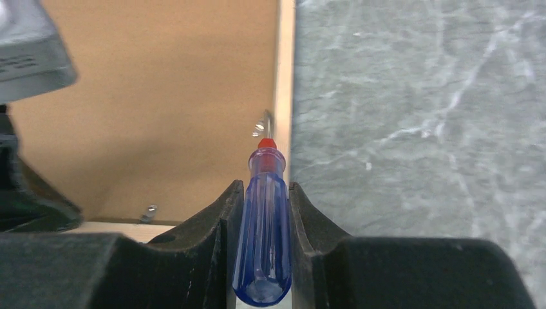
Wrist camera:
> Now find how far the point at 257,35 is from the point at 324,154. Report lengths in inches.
5.7 inches
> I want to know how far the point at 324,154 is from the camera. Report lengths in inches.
10.9 inches
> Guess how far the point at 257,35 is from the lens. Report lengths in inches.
11.6 inches
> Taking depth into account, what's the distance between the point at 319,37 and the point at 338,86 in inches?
2.5 inches
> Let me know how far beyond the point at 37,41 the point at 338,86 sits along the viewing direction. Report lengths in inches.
7.9 inches
